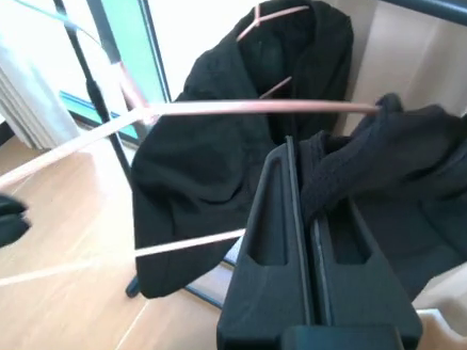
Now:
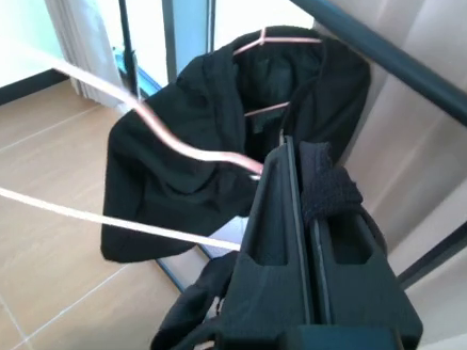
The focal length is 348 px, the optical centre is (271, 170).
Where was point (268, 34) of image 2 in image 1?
[261, 13]
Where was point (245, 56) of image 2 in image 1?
[244, 42]
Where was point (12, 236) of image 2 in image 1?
[19, 313]
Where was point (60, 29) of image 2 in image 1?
out of view
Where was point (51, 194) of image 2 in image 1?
[43, 257]
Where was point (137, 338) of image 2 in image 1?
out of view
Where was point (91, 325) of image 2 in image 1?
out of view
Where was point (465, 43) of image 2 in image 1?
out of view
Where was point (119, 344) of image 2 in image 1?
out of view
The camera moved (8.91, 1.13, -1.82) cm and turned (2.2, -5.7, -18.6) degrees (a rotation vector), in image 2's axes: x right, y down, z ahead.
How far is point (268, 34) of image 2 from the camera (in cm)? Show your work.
In image 1: (261, 13)
Lens distortion: small
Corrected for the turn = (261, 13) rotated by (-2.2, 5.7, 18.6) degrees = (343, 38)
Shift in x = 343 - 268 = 75 px
Pixels from centre = 343 - 271 = 72 px
Depth = (focal length * move right - pixels from centre * move ahead) / shift = (348 * 8.91 - 72 * (-1.82)) / 75 = (3100.68 - (-131.04)) / 75 = 3231.72 / 75 = 43.1 cm
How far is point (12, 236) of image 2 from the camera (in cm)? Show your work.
In image 1: (19, 313)
Lens distortion: too large to triangulate
Depth ≈ 125.0 cm
